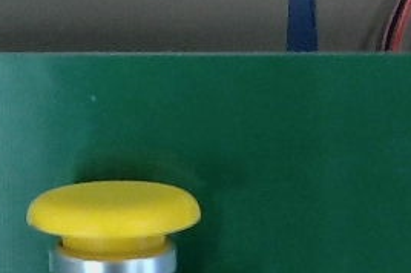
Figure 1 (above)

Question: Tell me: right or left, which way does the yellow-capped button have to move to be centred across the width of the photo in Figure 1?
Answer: Right.

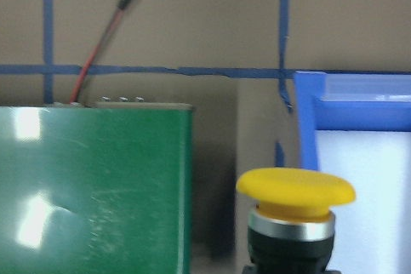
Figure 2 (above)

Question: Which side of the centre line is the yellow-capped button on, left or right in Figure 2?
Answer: Right.

